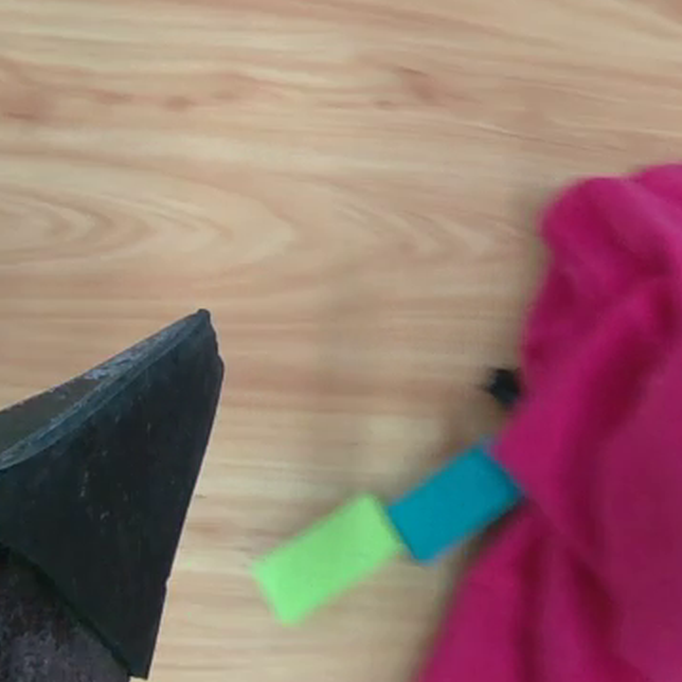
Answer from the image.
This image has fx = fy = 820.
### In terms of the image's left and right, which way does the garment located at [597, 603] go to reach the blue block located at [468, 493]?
left

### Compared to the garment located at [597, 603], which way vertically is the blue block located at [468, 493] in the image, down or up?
up

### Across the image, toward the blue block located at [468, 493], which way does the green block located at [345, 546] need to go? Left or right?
right

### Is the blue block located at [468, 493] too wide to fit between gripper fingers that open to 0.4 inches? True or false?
true

